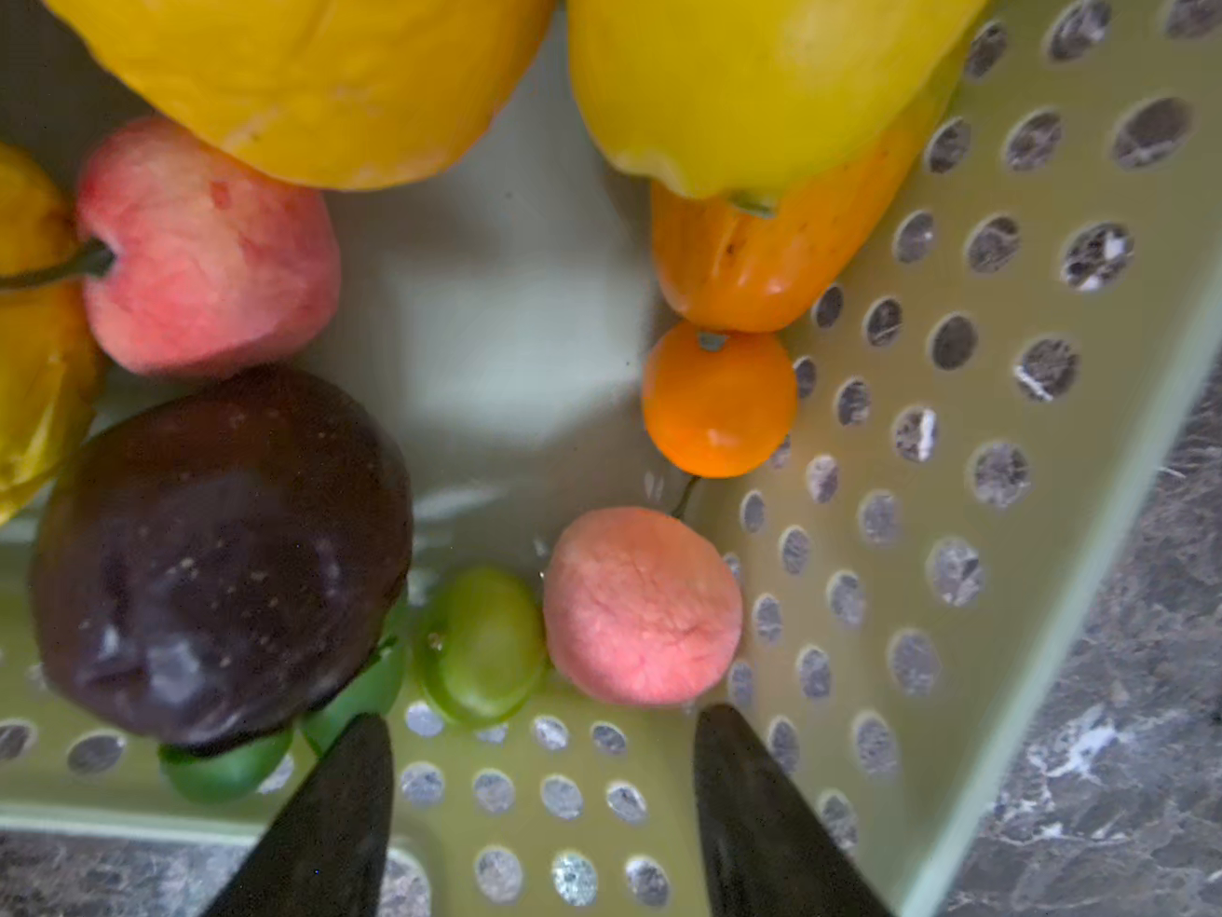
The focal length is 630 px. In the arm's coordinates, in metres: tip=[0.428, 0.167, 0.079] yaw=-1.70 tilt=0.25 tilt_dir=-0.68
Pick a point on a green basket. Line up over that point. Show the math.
Green basket: pixel (1008, 347)
Where the gripper would land: (510, 571)
Gap right in the image ~ 0.071 m
Gap up in the image ~ 0.054 m
Image right, in the arm's axes = (cos(yaw), sin(yaw)) = (cos(-1.70), sin(-1.70)) = (-0.129, -0.992)
Image up, in the arm's axes = (-sin(yaw), cos(yaw)) = (0.992, -0.129)
Move = gap right * image right + gap up * image up = 0.071 * (-0.129, -0.992) + 0.054 * (0.992, -0.129) = (0.044, -0.077) m
Goal = tip + move = (0.428, 0.167) + (0.044, -0.077) = (0.472, 0.090) m
Distance to move = sqrt(0.044**2 + (-0.077)**2) = 0.089 m
Lined up already (within 0.02 m)? 0.089 >= 0.02, so no
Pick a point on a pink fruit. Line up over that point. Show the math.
Pink fruit: pixel (220, 288)
Where the gripper would land: (510, 571)
Gap right in the image ~ -0.044 m
Gap up in the image ~ 0.062 m
Image right, in the arm's axes = (cos(yaw), sin(yaw)) = (cos(-1.70), sin(-1.70)) = (-0.129, -0.992)
Image up, in the arm's axes = (-sin(yaw), cos(yaw)) = (0.992, -0.129)
Move = gap right * image right + gap up * image up = -0.044 * (-0.129, -0.992) + 0.062 * (0.992, -0.129) = (0.067, 0.036) m
Goal = tip + move = (0.428, 0.167) + (0.067, 0.036) = (0.495, 0.203) m
Distance to move = sqrt(0.067**2 + 0.036**2) = 0.076 m
Lined up already (within 0.02 m)? 0.076 >= 0.02, so no
